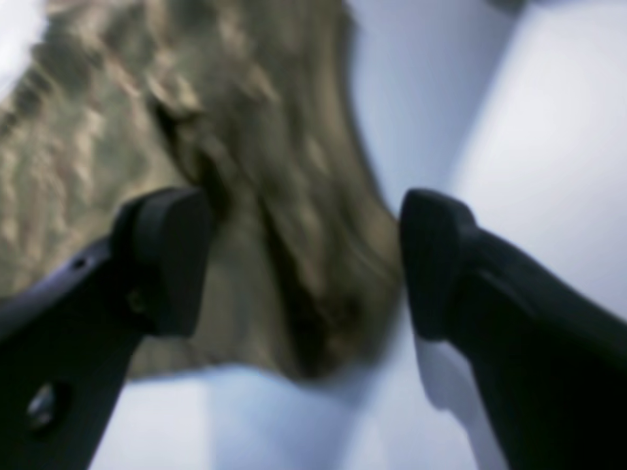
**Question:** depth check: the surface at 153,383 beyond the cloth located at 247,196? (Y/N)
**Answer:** Y

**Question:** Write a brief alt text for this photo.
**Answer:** Blurry crumpled fabric between gripper fingers

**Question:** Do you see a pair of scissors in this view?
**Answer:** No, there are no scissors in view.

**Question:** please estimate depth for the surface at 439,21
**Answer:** 181 millimetres

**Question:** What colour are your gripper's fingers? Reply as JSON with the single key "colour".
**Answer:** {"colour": "black"}

